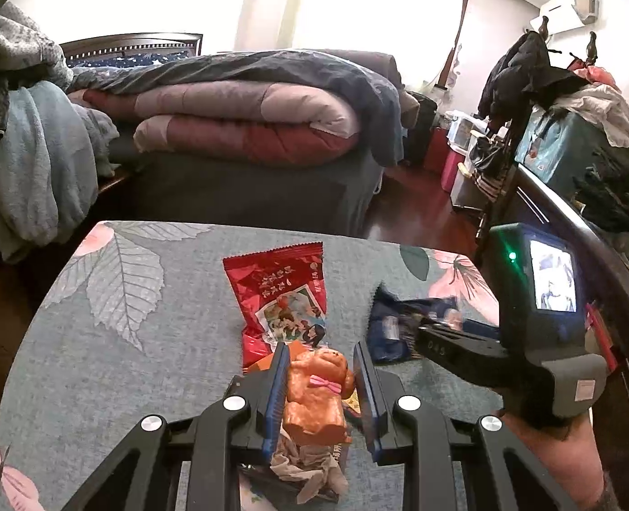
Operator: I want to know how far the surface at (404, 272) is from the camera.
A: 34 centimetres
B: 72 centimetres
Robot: A
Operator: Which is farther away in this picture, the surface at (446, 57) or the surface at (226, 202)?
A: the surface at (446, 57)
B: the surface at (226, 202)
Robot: A
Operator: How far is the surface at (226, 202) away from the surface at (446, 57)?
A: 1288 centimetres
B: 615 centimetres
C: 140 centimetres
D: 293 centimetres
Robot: D
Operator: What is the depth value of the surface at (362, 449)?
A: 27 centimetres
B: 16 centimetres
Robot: B
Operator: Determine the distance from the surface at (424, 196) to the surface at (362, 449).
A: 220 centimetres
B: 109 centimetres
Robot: A
